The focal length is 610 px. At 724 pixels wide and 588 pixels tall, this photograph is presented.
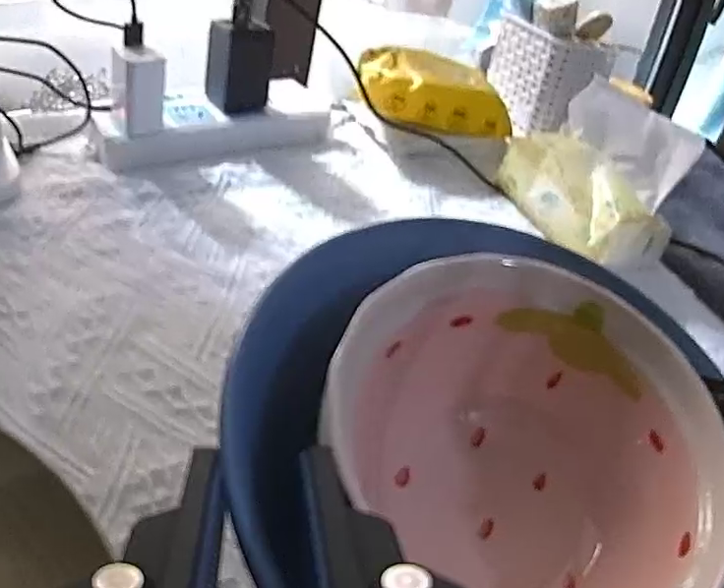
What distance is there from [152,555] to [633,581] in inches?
5.35

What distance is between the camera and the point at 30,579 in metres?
0.164

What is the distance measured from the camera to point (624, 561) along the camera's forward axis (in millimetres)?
155

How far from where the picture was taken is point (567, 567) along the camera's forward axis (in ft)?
0.538

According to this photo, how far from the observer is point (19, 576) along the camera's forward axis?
0.540 feet

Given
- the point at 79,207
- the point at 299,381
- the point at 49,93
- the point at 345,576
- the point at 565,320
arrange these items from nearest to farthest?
the point at 345,576, the point at 299,381, the point at 565,320, the point at 79,207, the point at 49,93

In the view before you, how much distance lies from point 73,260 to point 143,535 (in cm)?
25.8

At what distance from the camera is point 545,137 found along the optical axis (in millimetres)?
441

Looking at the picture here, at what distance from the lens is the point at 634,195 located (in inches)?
15.95

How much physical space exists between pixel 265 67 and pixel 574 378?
0.329 metres

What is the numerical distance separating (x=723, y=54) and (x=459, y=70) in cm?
99.8

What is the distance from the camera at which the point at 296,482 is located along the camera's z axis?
0.126m

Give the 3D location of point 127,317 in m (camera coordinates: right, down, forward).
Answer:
(-0.116, 0.011, 0.284)

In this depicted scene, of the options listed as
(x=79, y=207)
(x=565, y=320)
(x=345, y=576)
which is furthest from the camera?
(x=79, y=207)

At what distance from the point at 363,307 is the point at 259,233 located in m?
0.223

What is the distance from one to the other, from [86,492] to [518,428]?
16.1cm

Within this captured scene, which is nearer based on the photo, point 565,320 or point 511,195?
point 565,320

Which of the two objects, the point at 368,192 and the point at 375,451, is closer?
the point at 375,451

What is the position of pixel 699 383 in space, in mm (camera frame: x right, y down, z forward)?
(105, 26, 163)

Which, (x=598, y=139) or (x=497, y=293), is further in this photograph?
(x=598, y=139)

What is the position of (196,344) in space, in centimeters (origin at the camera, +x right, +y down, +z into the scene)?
(-7.9, 2.4, 28.1)

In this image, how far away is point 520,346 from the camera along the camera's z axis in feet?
0.615

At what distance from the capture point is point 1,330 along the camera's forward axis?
254 mm
